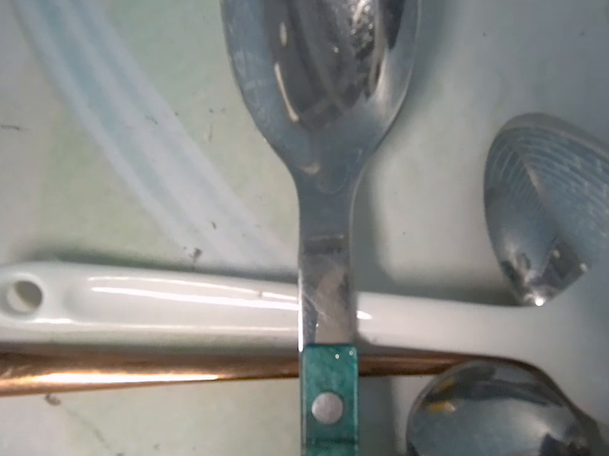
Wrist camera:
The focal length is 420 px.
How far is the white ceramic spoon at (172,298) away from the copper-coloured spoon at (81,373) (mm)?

approximately 26 millimeters

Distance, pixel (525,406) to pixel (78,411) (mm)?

approximately 103 millimeters

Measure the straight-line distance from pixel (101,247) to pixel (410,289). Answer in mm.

approximately 75 millimeters

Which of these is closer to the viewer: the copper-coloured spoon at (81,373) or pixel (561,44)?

the copper-coloured spoon at (81,373)

